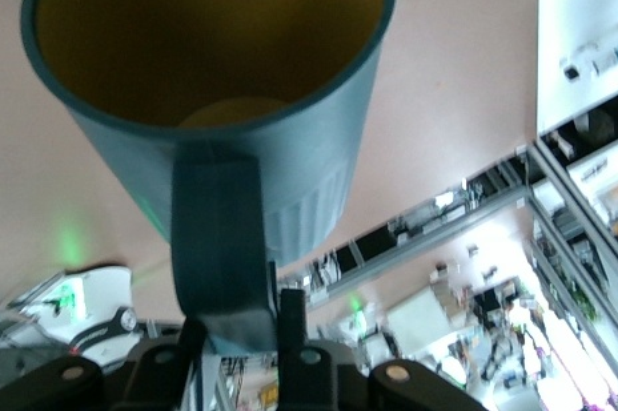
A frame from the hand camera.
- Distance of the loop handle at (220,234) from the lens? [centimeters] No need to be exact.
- Somewhere near 10 centimeters.
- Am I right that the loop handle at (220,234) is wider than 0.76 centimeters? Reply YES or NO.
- YES
